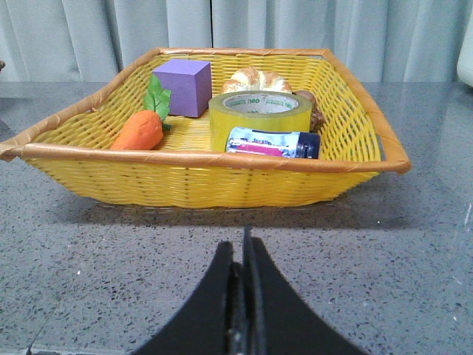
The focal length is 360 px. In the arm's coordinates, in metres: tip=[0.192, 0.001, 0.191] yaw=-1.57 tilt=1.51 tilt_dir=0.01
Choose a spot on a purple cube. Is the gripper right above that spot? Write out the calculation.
Purple cube: at (183, 86)
Going straight down, the gripper lands: below the image
Error right in the image ≈ -0.074 m
Error up in the image ≈ 0.384 m
Image right, in the arm's axes = (cos(yaw), sin(yaw)) = (cos(-1.57), sin(-1.57)) = (0.001, -1.000)
Image up, in the arm's axes = (-sin(yaw), cos(yaw)) = (1.000, 0.001)
Move = error right × image right + error up × image up = -0.074 × (0.001, -1.000) + 0.384 × (1.000, 0.001) = (0.384, 0.074) m
New position = tip + move = (0.192, 0.001) + (0.384, 0.074) = (0.576, 0.075) m
Distance to move = √(0.384² + 0.074²) = 0.391 m
Lined up (within 0.02 m)? 0.391 ≥ 0.02, so no
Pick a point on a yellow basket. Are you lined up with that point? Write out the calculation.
Yellow basket: at (222, 181)
Going straight down, the gripper lands: below the image
Error right in the image ≈ -0.015 m
Error up in the image ≈ 0.145 m
Image right, in the arm's axes = (cos(yaw), sin(yaw)) = (cos(-1.57), sin(-1.57)) = (0.001, -1.000)
Image up, in the arm's axes = (-sin(yaw), cos(yaw)) = (1.000, 0.001)
Move = error right × image right + error up × image up = -0.015 × (0.001, -1.000) + 0.145 × (1.000, 0.001) = (0.145, 0.015) m
New position = tip + move = (0.192, 0.001) + (0.145, 0.015) = (0.337, 0.016) m
Distance to move = √(0.145² + 0.015²) = 0.146 m
Lined up (within 0.02 m)? 0.146 ≥ 0.02, so no
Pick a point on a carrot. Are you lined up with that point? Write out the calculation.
Carrot: at (139, 131)
Going straight down, the gripper lands: below the image
Error right in the image ≈ -0.105 m
Error up in the image ≈ 0.264 m
Image right, in the arm's axes = (cos(yaw), sin(yaw)) = (cos(-1.57), sin(-1.57)) = (0.001, -1.000)
Image up, in the arm's axes = (-sin(yaw), cos(yaw)) = (1.000, 0.001)
Move = error right × image right + error up × image up = -0.105 × (0.001, -1.000) + 0.264 × (1.000, 0.001) = (0.264, 0.105) m
New position = tip + move = (0.192, 0.001) + (0.264, 0.105) = (0.456, 0.106) m
Distance to move = √(0.264² + 0.105²) = 0.284 m
Lined up (within 0.02 m)? 0.284 ≥ 0.02, so no
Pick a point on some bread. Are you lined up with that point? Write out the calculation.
Bread: at (258, 80)
Going straight down, the gripper lands: below the image
Error right in the image ≈ 0.024 m
Error up in the image ≈ 0.403 m
Image right, in the arm's axes = (cos(yaw), sin(yaw)) = (cos(-1.57), sin(-1.57)) = (0.001, -1.000)
Image up, in the arm's axes = (-sin(yaw), cos(yaw)) = (1.000, 0.001)
Move = error right × image right + error up × image up = 0.024 × (0.001, -1.000) + 0.403 × (1.000, 0.001) = (0.403, -0.024) m
New position = tip + move = (0.192, 0.001) + (0.403, -0.024) = (0.595, -0.023) m
Distance to move = √(0.403² + (-0.024)²) = 0.404 m
Lined up (within 0.02 m)? 0.404 ≥ 0.02, so no
